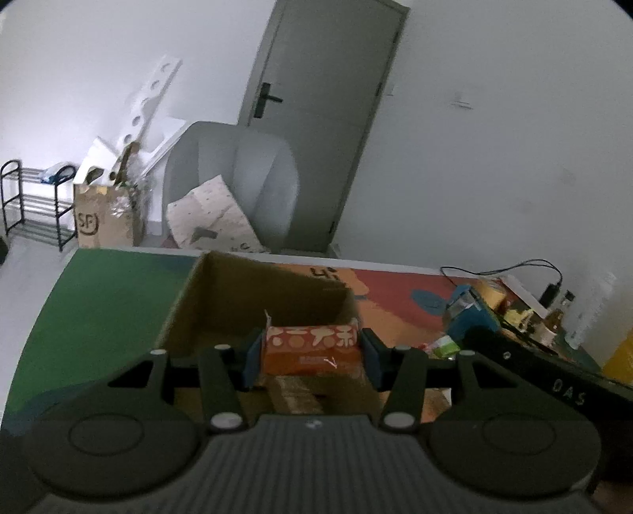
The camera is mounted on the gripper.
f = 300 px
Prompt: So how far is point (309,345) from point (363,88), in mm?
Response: 2055 mm

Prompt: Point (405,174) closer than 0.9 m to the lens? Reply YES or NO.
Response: NO

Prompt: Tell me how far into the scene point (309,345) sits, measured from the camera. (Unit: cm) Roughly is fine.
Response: 13 cm

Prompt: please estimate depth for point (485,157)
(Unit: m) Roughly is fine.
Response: 1.04 m

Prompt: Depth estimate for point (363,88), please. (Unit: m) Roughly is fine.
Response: 1.74 m

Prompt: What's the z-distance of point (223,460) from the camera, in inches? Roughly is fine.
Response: 2 in

